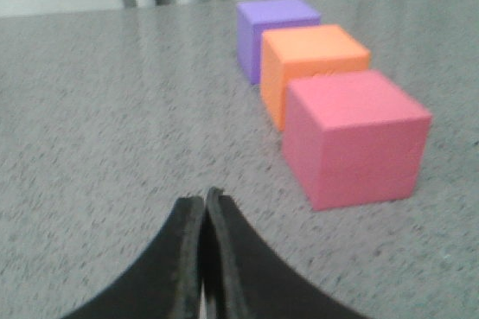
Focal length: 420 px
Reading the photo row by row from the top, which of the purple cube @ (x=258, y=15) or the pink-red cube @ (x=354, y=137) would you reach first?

the purple cube

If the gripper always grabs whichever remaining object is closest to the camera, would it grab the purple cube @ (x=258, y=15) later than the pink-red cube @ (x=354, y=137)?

yes

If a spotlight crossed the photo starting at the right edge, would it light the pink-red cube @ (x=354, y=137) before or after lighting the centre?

before

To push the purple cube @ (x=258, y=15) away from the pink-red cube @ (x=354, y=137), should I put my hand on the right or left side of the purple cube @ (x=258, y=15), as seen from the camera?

right

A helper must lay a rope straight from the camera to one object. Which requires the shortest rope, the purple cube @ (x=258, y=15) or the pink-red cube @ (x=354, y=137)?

the pink-red cube

